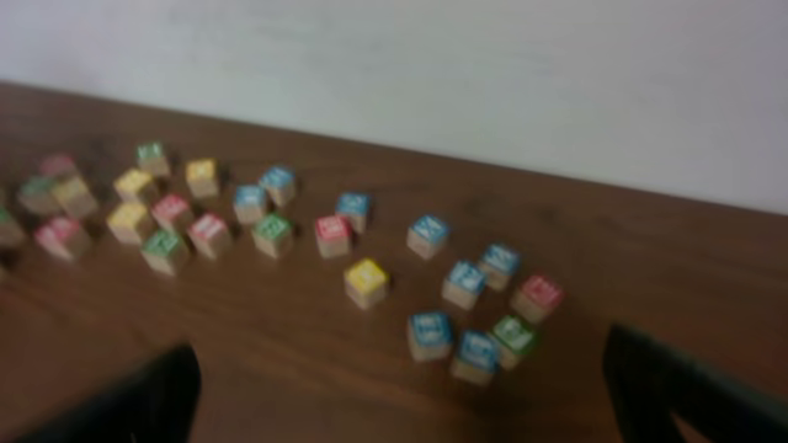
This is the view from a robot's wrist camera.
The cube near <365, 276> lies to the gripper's left.
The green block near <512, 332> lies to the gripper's right.
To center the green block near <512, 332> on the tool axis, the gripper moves 10.8 cm to the right and 16.8 cm down.
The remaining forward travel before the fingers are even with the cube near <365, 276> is 25.9 cm.
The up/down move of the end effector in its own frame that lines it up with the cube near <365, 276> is 14.0 cm down.
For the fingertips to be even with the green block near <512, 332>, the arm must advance 21.0 cm.
